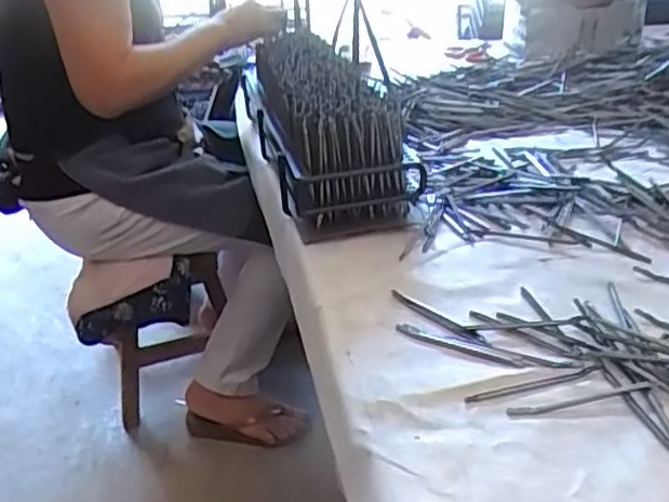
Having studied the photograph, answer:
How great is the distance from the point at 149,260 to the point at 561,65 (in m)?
0.783

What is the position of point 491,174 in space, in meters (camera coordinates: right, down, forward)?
(0.201, -0.098, 0.912)

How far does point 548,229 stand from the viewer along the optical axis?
0.789m

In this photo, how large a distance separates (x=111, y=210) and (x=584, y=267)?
0.673 meters

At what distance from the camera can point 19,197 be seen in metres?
1.090

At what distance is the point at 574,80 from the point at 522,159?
36.4cm

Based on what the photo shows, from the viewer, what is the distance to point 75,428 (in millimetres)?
1282

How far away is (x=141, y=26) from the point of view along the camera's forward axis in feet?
3.234

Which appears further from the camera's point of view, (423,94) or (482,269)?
(423,94)

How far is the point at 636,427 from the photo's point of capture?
52.6 cm

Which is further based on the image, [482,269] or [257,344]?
[257,344]

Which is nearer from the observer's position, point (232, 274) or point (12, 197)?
point (12, 197)

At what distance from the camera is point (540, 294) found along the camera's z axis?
691 mm

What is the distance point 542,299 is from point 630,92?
0.630 metres

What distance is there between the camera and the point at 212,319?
4.823ft

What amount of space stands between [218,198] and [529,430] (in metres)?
0.683

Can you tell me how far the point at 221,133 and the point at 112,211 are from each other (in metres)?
0.274

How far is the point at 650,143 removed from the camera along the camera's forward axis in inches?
40.88

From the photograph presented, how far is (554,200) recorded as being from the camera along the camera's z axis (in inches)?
33.10

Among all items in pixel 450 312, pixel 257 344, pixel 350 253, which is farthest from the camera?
pixel 257 344

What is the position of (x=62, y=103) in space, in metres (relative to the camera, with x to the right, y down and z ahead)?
(-0.377, -0.204, 0.981)

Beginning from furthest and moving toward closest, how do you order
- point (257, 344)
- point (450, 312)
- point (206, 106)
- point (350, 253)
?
1. point (257, 344)
2. point (206, 106)
3. point (350, 253)
4. point (450, 312)

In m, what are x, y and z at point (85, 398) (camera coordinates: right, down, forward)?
(-0.476, 0.282, 1.357)
